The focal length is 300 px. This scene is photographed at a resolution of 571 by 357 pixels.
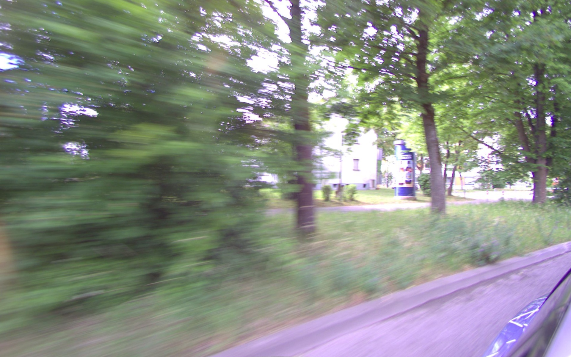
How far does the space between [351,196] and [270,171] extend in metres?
15.0

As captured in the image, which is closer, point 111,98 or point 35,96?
point 35,96

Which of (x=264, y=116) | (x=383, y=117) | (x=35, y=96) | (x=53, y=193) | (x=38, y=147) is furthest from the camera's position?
(x=383, y=117)

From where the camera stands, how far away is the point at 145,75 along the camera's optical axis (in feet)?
8.02

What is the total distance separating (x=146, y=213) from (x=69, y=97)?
1493 mm

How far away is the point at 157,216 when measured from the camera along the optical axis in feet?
11.8

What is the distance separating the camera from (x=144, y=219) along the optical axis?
3.84 meters

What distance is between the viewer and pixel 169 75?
2.34 m

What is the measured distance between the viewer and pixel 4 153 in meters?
2.64

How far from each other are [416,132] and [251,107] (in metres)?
15.6

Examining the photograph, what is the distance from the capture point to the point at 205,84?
2.44 meters

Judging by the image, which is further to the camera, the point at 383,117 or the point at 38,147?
the point at 383,117

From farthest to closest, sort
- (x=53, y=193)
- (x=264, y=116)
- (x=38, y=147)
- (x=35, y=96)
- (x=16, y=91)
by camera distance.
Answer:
1. (x=264, y=116)
2. (x=38, y=147)
3. (x=53, y=193)
4. (x=16, y=91)
5. (x=35, y=96)

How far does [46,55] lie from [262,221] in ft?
18.9

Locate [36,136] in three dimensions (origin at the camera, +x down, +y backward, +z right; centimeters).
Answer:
(-41, -325, -270)

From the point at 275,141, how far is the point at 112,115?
2647 millimetres

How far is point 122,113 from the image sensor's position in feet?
8.02

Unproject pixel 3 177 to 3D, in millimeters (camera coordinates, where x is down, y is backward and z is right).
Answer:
(20, -2340, -2205)

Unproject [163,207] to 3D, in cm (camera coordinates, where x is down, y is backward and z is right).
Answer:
(33, -320, -128)

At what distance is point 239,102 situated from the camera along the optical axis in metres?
3.55

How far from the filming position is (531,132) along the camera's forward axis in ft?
51.7

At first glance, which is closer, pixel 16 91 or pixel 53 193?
pixel 16 91

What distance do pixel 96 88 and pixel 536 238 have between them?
847cm
